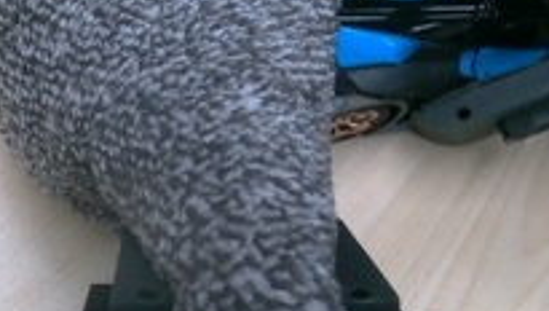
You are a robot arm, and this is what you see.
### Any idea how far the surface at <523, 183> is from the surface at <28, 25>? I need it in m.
Somewhere around 0.150m.

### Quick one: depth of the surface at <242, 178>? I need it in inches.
Close to 3.1in.

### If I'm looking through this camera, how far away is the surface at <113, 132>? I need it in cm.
Roughly 8.5cm from the viewpoint.

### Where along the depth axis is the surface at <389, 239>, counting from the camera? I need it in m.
Maybe 0.158m.

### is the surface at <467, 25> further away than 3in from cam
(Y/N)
Y

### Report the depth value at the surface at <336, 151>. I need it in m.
Close to 0.162m.

